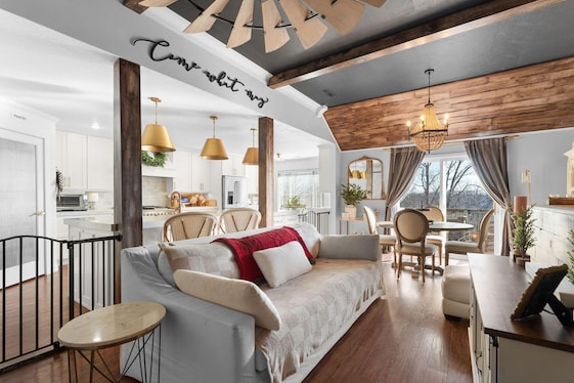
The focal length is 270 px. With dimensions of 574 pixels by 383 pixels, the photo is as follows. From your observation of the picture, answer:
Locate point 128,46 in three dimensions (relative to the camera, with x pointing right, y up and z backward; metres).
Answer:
(-1.29, 1.17, -2.30)

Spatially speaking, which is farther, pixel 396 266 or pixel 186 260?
pixel 396 266

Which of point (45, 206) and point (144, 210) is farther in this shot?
point (144, 210)

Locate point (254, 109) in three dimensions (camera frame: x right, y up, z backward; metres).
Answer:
(-0.42, 1.08, -3.65)

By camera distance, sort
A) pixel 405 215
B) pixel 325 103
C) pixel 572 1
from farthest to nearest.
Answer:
pixel 325 103, pixel 405 215, pixel 572 1

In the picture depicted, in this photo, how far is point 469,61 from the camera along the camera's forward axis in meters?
3.32

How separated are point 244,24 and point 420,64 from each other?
264 centimetres

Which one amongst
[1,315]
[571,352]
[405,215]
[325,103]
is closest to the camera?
[571,352]

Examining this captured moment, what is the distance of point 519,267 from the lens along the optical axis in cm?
180

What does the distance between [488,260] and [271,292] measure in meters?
1.62

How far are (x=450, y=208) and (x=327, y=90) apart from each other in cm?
335

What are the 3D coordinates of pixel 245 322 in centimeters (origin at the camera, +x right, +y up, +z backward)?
(-20, -63, -132)

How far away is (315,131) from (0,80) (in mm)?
4109

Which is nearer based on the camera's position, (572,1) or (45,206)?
(572,1)

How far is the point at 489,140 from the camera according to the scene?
469cm

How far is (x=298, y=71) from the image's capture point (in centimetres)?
347

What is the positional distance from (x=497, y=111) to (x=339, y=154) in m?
2.93

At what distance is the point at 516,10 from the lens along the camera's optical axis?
2154mm

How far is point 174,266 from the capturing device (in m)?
1.80

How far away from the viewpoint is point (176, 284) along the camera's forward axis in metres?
1.72

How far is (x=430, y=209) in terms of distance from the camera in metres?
4.93

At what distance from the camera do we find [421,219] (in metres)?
3.64

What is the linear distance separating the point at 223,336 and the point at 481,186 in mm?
5346
